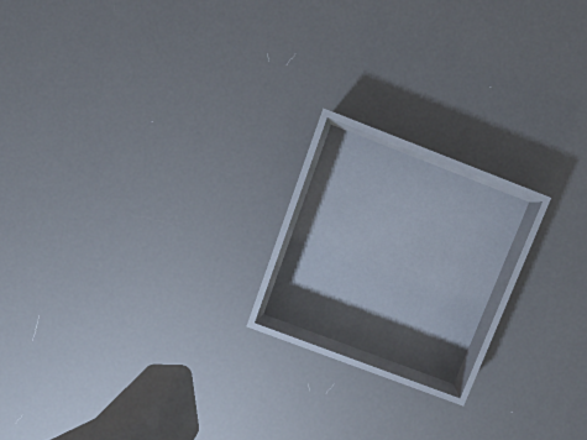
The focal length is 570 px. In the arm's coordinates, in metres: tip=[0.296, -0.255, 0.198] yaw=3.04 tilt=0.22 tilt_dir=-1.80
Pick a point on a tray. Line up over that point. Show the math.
Tray: at (396, 258)
Going straight down, the gripper lands at: (395, 277)
Gap right in the image: about 0.000 m
Gap up in the image: about 0.011 m
Image right, in the arm's axes = (cos(yaw), sin(yaw)) = (cos(3.04), sin(3.04)) = (-0.995, 0.101)
Image up, in the arm's axes = (-sin(yaw), cos(yaw)) = (-0.101, -0.995)
Move = gap right * image right + gap up * image up = 0.000 * (-0.995, 0.101) + 0.011 * (-0.101, -0.995) = (-0.001, -0.011) m
Goal = tip + move = (0.296, -0.255) + (-0.001, -0.011) = (0.295, -0.266) m
Distance to move = sqrt((-0.001)^2 + (-0.011)^2) = 0.011 m
Lined up before the move (within 0.02 m)? 0.011 < 0.02, so yes
